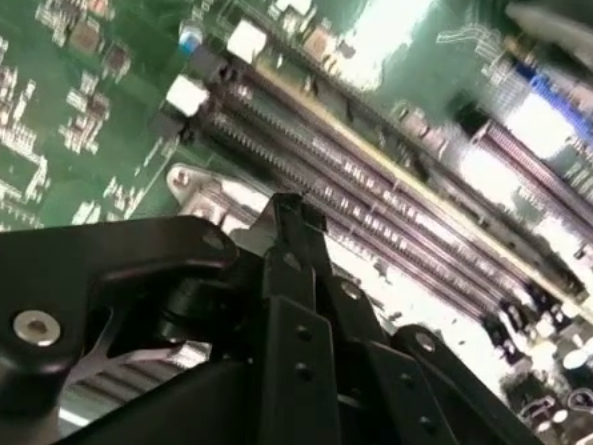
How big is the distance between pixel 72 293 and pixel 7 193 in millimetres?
107

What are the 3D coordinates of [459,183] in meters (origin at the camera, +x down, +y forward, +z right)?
(-0.012, 0.169, 0.050)

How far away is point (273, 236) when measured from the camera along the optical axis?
139mm

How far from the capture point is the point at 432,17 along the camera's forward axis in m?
0.15

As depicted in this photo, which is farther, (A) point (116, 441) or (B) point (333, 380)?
(B) point (333, 380)

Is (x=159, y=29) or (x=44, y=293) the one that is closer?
(x=44, y=293)

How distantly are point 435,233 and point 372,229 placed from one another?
0.02 metres

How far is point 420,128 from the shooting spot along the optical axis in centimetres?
16.3

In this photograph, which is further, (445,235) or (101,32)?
(445,235)

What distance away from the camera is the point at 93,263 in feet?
0.29

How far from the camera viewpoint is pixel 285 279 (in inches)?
4.52

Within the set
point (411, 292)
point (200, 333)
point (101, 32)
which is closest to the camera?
point (200, 333)

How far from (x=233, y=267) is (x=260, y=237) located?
0.02 metres

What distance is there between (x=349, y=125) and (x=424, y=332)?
2.07 inches

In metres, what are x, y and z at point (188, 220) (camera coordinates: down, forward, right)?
(0.000, 0.117, -0.024)

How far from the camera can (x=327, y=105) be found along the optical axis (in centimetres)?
13.0

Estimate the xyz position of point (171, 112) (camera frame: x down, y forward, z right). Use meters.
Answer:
(-0.029, 0.138, -0.033)

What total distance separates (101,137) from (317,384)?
11.0cm

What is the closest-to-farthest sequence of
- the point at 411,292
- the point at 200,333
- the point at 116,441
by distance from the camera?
1. the point at 116,441
2. the point at 200,333
3. the point at 411,292

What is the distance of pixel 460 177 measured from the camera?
17.1cm

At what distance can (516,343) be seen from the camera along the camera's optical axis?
192mm

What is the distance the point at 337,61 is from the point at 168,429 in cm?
11.3

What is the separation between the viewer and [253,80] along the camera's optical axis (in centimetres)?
14.8
